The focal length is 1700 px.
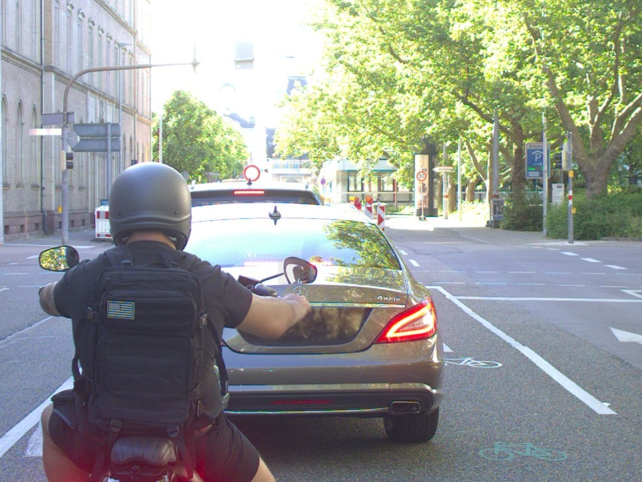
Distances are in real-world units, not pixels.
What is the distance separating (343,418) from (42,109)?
49100 mm

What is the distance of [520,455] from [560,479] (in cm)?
84

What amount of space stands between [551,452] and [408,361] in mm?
1468

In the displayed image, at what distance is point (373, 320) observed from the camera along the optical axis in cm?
924

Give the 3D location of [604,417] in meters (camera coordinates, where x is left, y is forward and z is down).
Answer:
(-1.94, 11.69, 1.20)

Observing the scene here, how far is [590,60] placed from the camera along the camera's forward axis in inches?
2270

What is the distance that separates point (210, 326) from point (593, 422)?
22.4 ft

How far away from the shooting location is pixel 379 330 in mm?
9240

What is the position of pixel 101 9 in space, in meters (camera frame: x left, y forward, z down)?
(9.15, 70.78, -9.56)

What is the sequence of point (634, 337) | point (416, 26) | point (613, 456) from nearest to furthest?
point (613, 456) → point (634, 337) → point (416, 26)

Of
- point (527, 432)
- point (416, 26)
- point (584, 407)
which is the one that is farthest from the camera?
point (416, 26)

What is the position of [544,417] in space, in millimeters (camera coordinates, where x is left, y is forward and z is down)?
(-1523, 11603, 1189)

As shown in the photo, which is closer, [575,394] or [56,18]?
[575,394]

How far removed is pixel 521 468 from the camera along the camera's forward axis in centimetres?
954

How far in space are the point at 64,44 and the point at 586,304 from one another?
3969 centimetres

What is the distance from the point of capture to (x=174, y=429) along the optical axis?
4879mm

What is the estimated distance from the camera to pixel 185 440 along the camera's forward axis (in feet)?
16.0

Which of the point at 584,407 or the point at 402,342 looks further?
the point at 584,407

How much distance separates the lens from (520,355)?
16.0 metres

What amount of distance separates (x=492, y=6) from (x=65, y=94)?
1543cm

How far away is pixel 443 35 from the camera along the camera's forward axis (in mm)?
79693

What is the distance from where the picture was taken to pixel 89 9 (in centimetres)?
6716
